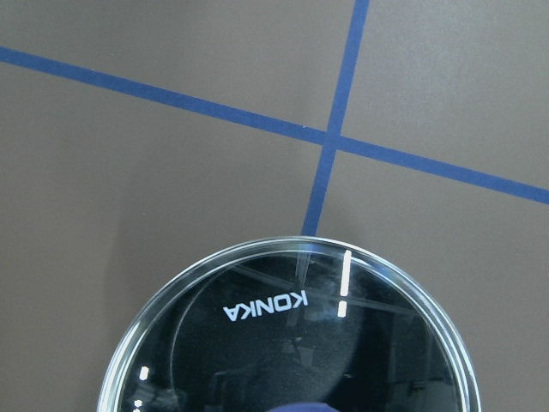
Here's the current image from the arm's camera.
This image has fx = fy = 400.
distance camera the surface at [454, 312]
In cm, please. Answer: 27.7 cm
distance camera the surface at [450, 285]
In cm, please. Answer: 27.7 cm
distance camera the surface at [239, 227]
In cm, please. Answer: 27.2 cm
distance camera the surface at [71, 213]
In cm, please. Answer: 26.7 cm
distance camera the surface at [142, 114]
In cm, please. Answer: 27.3 cm
